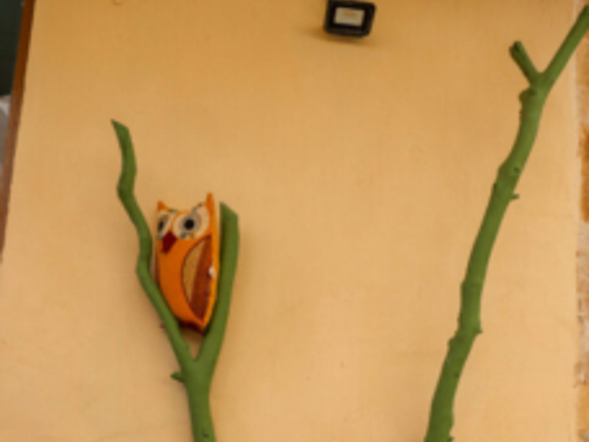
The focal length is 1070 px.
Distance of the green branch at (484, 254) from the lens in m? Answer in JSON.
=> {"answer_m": 2.07}
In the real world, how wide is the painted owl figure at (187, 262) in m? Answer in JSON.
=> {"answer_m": 0.11}
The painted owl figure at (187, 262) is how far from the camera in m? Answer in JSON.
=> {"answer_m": 1.96}
